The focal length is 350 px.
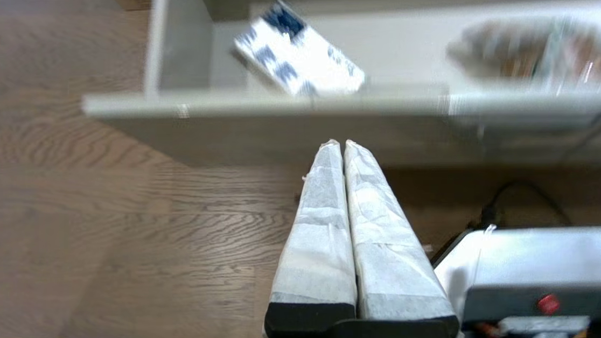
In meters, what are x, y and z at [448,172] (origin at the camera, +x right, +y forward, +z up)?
(0.370, 0.864, -0.009)

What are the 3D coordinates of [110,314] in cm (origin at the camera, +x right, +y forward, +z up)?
(-48.4, 89.7, -37.1)

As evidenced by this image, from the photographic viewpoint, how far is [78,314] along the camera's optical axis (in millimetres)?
910

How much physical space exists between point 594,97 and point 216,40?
50.6 centimetres

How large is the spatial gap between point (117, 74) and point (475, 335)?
112.1cm

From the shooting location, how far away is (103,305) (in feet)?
2.971

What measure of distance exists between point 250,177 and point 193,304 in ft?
1.135

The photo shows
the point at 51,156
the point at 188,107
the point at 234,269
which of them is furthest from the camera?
the point at 51,156

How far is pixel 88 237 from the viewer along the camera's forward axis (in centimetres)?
95.2

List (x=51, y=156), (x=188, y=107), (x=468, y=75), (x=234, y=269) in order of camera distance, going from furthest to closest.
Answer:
(x=51, y=156) > (x=234, y=269) > (x=468, y=75) > (x=188, y=107)

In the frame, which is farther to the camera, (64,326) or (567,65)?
(64,326)

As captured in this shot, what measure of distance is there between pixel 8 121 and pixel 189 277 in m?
0.753

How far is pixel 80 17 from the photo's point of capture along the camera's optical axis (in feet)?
3.672

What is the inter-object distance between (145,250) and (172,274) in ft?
0.326

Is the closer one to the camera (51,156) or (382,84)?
(382,84)

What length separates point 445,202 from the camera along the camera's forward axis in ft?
2.808

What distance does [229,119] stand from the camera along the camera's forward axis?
1.119 ft

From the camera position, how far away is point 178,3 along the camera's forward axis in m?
0.450

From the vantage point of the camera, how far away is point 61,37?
1.113 m

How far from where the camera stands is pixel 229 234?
900 millimetres

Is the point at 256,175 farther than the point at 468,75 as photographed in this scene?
Yes

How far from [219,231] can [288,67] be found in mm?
534

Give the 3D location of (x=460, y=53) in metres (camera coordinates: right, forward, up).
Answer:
(0.238, 0.512, 0.173)
